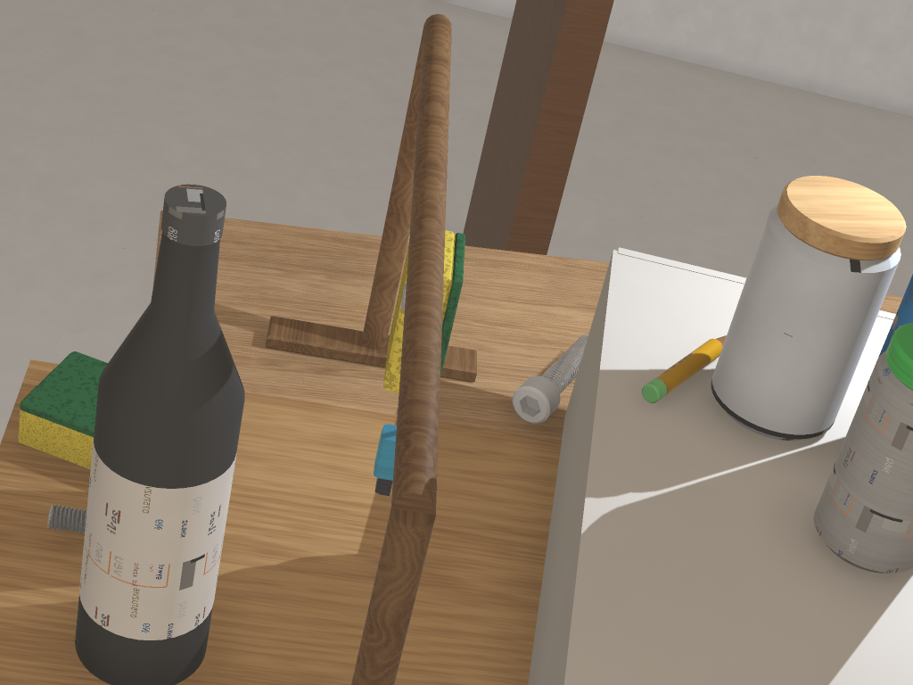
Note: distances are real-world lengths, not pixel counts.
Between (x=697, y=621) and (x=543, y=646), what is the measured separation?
13.1cm

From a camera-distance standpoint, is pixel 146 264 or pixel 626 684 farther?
pixel 146 264

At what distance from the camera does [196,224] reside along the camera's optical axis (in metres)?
0.792

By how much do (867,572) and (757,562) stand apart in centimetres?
6.4

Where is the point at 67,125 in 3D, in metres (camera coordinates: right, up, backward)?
(-0.755, 0.421, -3.205)

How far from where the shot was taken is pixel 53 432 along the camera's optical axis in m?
1.074

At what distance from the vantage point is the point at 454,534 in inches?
43.35

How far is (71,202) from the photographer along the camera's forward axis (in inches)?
117.27

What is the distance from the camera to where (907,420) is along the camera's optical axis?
85.8 cm

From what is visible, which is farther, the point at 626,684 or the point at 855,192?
the point at 855,192

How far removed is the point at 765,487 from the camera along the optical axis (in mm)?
962

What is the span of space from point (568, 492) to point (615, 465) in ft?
0.316

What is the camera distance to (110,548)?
88.4cm

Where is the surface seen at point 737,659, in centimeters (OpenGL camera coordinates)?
(14.2, -16.1, -83.7)

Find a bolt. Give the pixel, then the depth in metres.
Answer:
[548, 385], 1.216 metres

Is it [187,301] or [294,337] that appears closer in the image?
[187,301]

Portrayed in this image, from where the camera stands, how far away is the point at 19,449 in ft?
3.562

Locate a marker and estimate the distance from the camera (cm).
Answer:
(683, 370), 102.6 cm

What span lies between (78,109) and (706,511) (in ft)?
8.395
